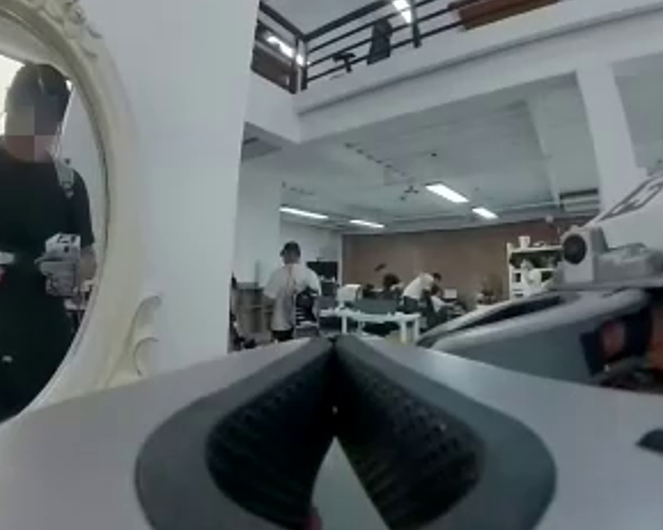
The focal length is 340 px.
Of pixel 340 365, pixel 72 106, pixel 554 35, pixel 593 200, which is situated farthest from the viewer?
pixel 593 200

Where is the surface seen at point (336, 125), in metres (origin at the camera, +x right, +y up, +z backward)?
(0.039, 1.235, -2.886)

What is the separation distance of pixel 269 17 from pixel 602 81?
308.5 cm

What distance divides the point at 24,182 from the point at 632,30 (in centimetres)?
288.1

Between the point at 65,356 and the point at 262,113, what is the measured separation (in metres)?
2.853

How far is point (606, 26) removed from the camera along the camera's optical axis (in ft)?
4.995

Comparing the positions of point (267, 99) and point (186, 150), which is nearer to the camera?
point (186, 150)

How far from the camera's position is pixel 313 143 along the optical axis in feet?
10.385

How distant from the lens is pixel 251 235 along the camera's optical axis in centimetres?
437.5

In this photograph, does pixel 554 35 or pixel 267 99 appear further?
pixel 267 99

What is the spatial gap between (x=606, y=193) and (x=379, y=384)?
2.228 m

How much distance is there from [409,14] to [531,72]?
1.504 meters

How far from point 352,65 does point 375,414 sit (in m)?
3.567

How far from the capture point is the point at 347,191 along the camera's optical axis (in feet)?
15.147

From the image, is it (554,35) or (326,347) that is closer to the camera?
(326,347)

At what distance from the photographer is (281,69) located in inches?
124.58

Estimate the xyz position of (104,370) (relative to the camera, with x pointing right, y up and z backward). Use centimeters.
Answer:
(-29.7, -15.2, -42.2)

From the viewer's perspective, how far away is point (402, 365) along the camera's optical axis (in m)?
0.093

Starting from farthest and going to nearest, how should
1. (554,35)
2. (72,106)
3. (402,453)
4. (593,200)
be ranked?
(593,200) → (554,35) → (72,106) → (402,453)

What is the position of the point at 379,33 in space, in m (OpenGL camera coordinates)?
(0.482, 2.250, -2.866)

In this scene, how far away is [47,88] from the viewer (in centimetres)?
35.5

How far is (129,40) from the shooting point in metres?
0.420

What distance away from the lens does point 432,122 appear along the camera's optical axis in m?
2.657
